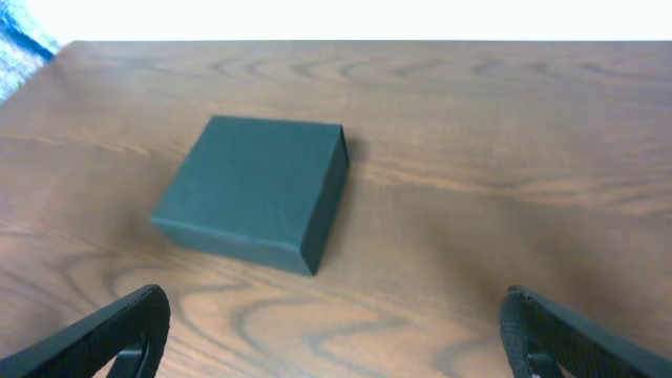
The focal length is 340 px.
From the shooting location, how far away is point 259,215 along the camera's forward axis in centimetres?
38.9

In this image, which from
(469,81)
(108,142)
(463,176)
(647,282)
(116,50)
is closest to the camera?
(647,282)

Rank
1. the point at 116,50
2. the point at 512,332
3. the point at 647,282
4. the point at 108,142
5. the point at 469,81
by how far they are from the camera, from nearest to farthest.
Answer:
the point at 512,332 < the point at 647,282 < the point at 469,81 < the point at 108,142 < the point at 116,50

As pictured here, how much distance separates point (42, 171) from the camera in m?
0.63

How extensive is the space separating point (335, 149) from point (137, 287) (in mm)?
325

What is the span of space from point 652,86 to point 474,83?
0.25 m

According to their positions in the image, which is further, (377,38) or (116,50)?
(116,50)

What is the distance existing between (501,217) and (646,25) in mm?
438

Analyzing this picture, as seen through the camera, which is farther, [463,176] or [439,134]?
[439,134]

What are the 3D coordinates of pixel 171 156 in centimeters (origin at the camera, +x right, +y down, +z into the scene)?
(-28.1, -5.3, 59.2)

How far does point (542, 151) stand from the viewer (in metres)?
0.47

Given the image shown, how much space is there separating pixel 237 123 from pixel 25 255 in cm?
39.2

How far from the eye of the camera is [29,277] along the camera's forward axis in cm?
49.5

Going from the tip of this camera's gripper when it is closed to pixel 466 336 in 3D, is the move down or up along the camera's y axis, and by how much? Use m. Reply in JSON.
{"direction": "down", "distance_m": 0.123}

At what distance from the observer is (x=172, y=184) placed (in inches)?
17.29

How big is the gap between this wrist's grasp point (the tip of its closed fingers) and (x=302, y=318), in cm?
32.7

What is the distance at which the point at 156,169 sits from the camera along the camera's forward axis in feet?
1.90

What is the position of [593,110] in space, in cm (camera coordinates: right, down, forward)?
(38.3, -11.3, 49.5)

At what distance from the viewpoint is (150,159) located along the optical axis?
0.60m

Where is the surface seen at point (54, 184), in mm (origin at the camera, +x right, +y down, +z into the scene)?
(-497, -6, 601)

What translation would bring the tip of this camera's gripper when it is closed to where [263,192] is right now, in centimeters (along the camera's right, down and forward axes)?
(-8.3, -2.9, 31.2)

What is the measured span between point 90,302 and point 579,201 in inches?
25.57

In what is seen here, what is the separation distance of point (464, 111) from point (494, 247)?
232 mm

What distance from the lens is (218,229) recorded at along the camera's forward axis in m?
0.39

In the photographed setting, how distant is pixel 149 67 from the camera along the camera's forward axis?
776mm

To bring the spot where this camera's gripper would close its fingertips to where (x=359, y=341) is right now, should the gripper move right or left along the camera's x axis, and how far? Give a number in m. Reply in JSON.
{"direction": "right", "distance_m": 0.030}

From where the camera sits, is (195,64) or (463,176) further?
(195,64)
